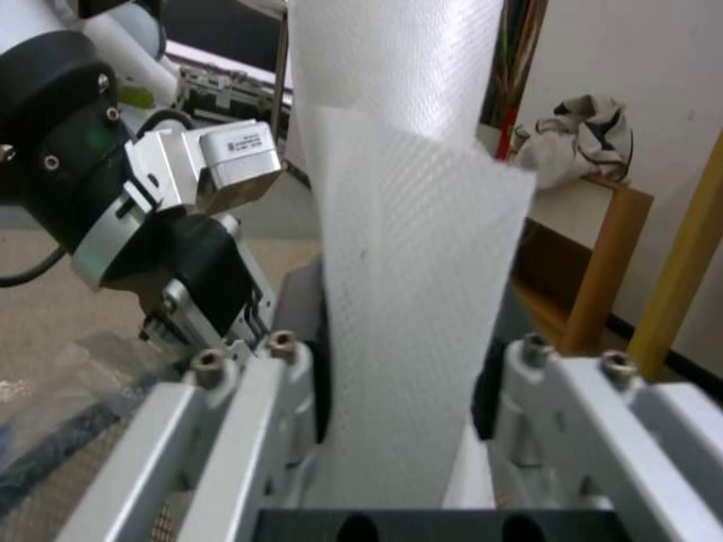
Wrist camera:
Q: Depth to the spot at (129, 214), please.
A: 0.15 metres
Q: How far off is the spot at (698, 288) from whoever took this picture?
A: 1.38 metres
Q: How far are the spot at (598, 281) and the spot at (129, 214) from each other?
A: 1.40 metres
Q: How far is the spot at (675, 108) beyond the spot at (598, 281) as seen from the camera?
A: 0.23 metres
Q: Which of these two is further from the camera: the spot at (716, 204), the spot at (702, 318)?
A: the spot at (702, 318)
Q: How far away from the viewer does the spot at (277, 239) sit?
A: 1.34 metres
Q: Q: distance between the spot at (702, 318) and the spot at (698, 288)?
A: 0.08 metres
